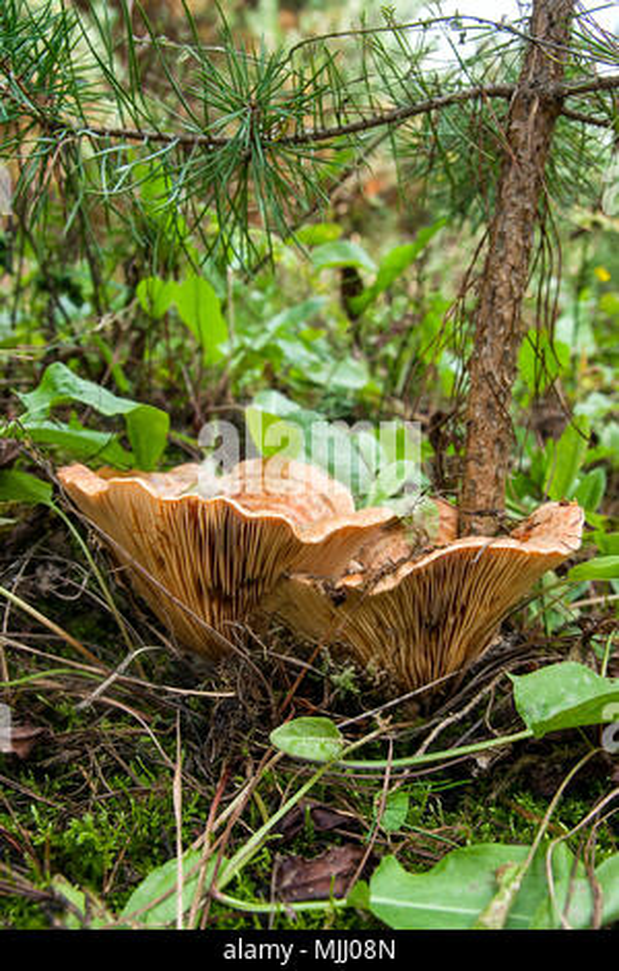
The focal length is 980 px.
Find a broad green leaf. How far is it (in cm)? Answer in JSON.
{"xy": [459, 889], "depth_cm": 26.2}
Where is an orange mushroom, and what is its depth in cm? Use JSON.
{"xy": [219, 538], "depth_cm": 32.3}
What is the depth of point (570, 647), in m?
0.358
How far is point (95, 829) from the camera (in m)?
0.294
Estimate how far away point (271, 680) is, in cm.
33.9
